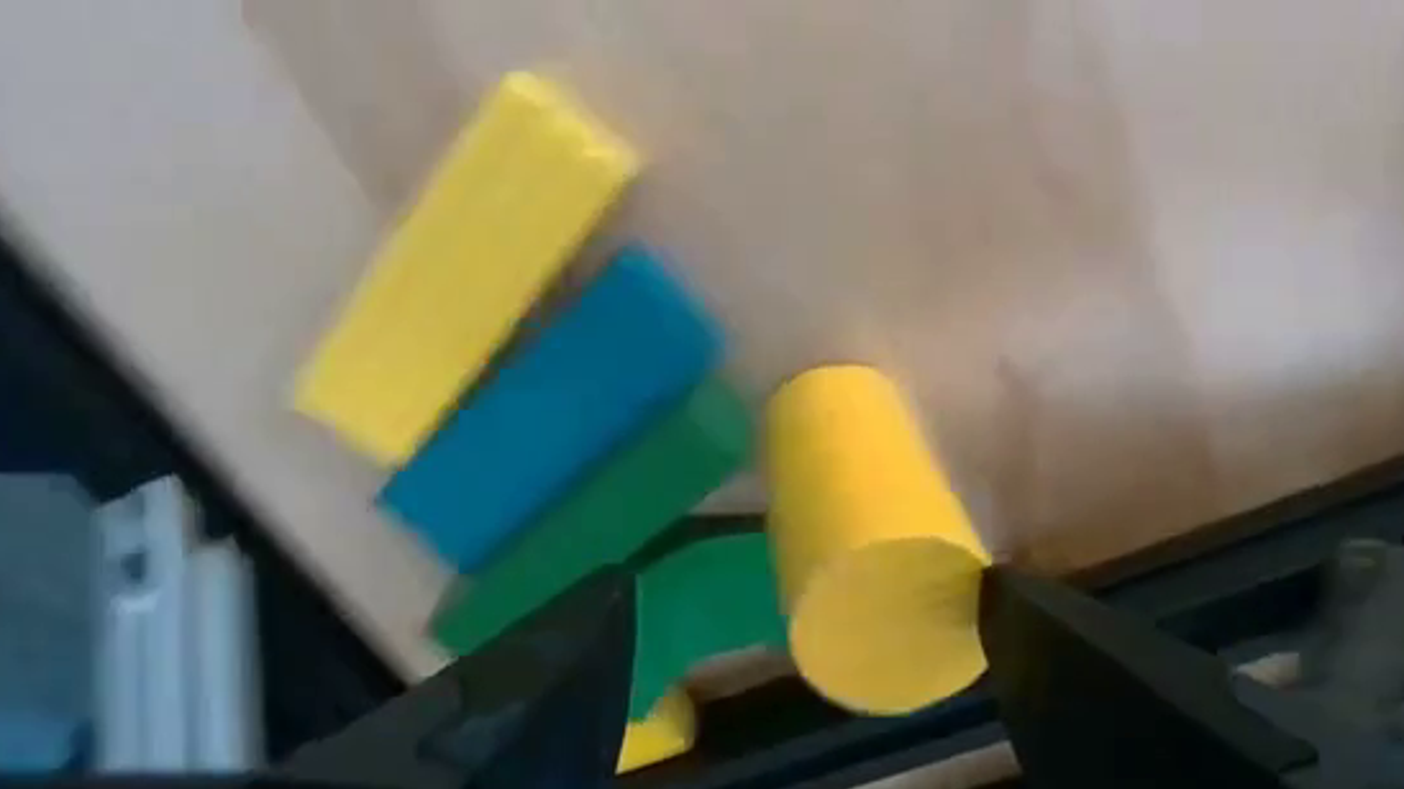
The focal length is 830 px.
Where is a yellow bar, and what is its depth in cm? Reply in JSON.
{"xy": [467, 265], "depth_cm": 12.5}
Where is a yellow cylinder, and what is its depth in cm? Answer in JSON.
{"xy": [874, 541], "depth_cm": 9.7}
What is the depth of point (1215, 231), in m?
0.13
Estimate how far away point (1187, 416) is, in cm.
14.8
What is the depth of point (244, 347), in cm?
15.1
